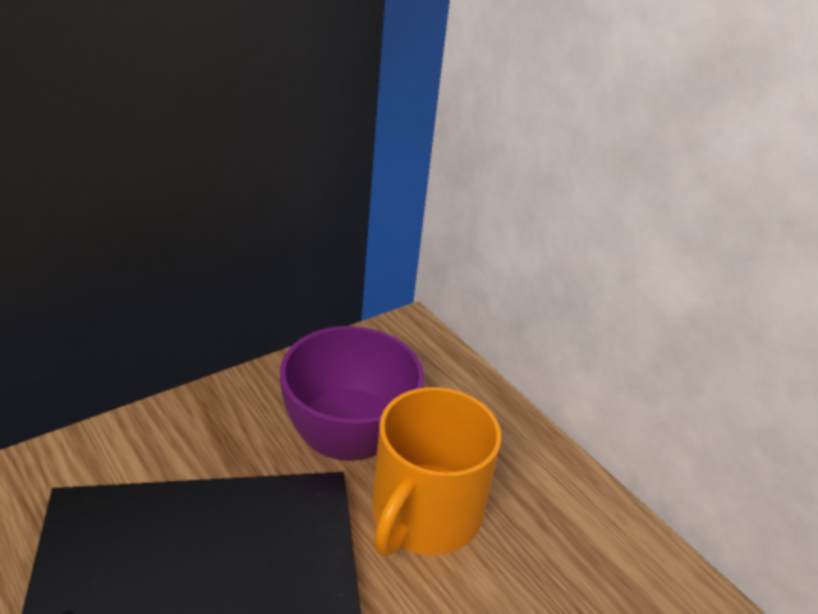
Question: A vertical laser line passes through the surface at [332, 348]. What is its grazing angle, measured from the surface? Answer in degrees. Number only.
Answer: 9

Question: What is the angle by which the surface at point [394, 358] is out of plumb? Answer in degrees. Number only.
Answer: 8

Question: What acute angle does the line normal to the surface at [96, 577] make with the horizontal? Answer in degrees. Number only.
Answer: 90

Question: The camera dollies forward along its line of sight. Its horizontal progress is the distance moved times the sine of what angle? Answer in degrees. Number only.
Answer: 53

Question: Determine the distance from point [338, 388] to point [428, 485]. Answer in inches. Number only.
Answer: 7.2

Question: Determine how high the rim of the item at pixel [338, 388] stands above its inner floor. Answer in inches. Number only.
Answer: 2.1

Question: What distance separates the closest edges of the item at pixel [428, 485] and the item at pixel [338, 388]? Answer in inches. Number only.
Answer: 0.2

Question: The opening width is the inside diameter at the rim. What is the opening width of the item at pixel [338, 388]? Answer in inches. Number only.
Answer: 4.1

